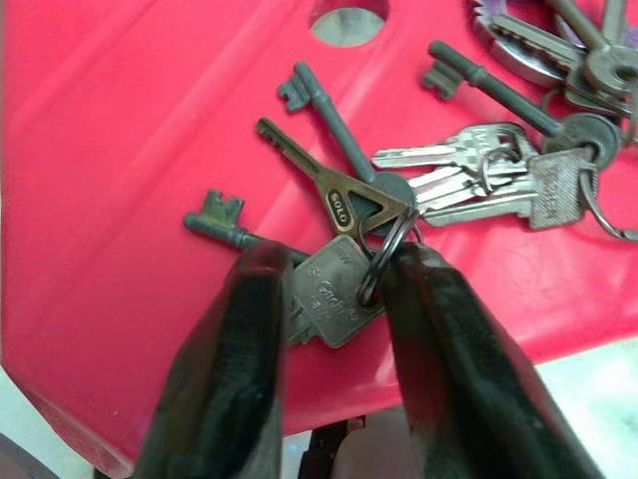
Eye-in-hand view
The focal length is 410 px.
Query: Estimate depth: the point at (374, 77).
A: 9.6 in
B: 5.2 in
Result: B
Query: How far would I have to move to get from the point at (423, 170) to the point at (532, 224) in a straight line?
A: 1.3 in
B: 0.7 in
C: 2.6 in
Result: A
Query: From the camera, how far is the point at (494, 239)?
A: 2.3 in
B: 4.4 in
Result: B
